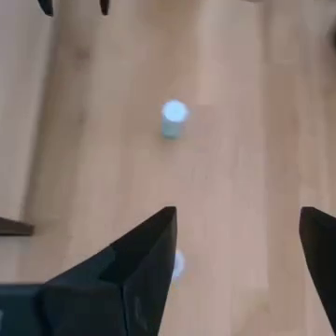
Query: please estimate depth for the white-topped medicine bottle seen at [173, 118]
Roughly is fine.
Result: 33cm.
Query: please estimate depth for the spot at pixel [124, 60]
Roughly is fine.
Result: 42cm.
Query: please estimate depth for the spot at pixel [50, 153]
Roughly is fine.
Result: 38cm.
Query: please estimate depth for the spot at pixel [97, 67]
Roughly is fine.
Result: 41cm.
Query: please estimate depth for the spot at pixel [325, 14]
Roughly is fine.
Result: 48cm.
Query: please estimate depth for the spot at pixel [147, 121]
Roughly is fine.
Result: 40cm.
